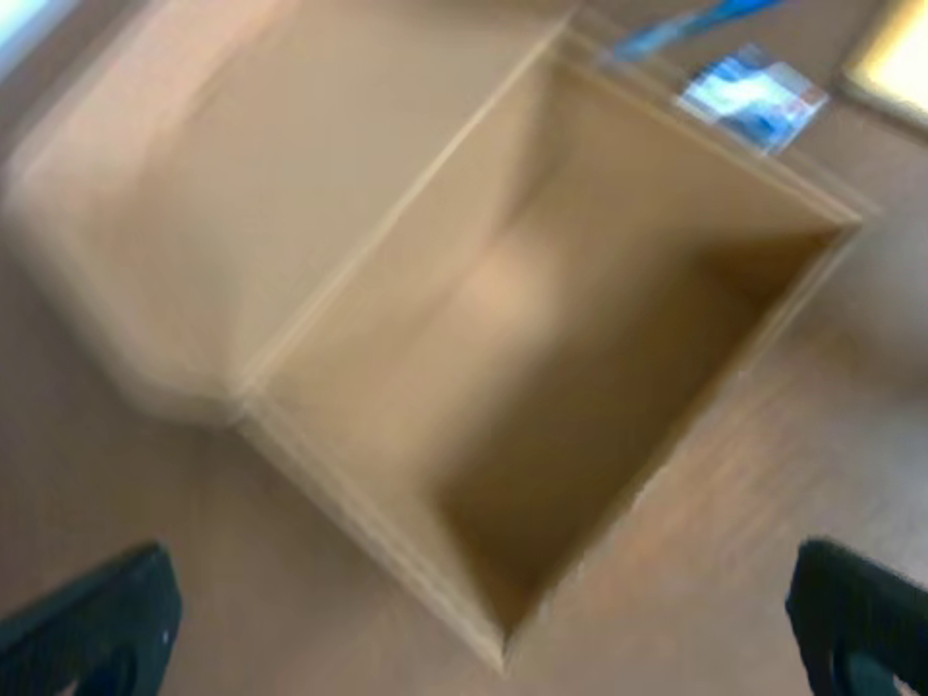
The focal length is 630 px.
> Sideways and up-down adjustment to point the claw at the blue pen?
Adjust 9.7cm to the right and 8.0cm up.
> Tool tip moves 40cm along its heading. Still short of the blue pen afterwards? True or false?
False
